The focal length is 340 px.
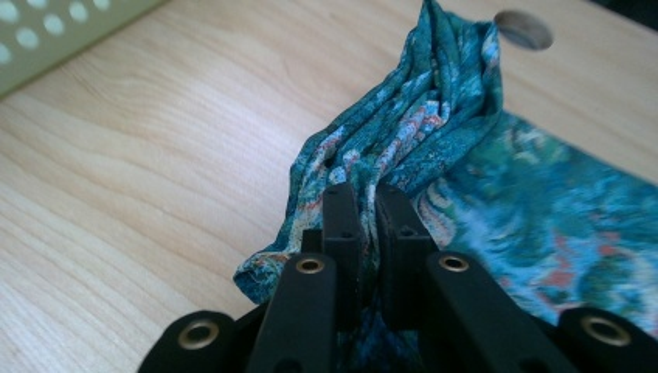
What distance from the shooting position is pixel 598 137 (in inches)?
8.85

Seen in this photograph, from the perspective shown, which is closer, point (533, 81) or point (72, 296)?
point (72, 296)

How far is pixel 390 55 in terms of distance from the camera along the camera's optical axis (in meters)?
0.24

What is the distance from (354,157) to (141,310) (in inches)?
4.35

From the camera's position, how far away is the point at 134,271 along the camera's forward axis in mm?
149

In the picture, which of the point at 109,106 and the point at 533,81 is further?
the point at 533,81

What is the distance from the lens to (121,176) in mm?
170

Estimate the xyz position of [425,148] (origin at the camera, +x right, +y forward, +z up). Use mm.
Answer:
(38, 131, 15)

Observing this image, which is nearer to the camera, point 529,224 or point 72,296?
point 72,296

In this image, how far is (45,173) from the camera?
16.6cm

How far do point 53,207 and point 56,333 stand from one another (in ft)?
0.19

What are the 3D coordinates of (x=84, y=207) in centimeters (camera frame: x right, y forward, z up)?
(-11.6, 16.0, -1.0)

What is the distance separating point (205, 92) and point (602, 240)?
23.3cm

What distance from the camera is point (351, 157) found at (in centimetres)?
12.5

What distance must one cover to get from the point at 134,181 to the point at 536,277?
201 millimetres

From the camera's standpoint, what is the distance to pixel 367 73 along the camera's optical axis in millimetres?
226

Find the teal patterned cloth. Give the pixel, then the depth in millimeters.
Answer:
(433,146), 131 millimeters

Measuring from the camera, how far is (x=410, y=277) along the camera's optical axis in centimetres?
7.6
